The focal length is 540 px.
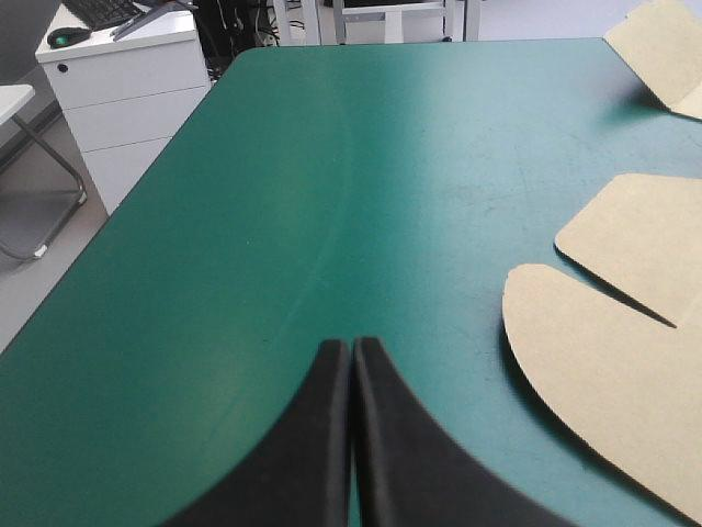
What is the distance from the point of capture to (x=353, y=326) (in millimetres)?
347

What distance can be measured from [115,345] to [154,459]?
0.09 meters

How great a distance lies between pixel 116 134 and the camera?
153.0 cm

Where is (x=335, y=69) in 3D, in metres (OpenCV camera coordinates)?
(-0.014, -0.205, 0.667)

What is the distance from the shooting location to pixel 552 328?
33.2 cm

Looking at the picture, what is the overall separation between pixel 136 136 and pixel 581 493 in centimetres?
152.3

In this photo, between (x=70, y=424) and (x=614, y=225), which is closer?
(x=70, y=424)

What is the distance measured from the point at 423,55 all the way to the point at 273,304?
1.438 ft

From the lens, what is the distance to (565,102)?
21.83 inches

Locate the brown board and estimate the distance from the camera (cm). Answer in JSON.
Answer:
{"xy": [614, 362], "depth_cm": 31.0}

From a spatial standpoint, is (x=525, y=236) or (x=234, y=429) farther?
(x=525, y=236)

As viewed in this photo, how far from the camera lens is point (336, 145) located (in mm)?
526

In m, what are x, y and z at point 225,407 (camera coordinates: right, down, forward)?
(-0.069, 0.097, 0.309)

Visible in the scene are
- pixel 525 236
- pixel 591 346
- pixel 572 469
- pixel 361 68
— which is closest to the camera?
pixel 572 469

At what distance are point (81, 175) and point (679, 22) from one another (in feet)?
6.85

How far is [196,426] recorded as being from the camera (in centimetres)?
30.1

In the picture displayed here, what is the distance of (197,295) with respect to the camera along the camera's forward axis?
0.38 m

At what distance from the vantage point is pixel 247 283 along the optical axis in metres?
0.39
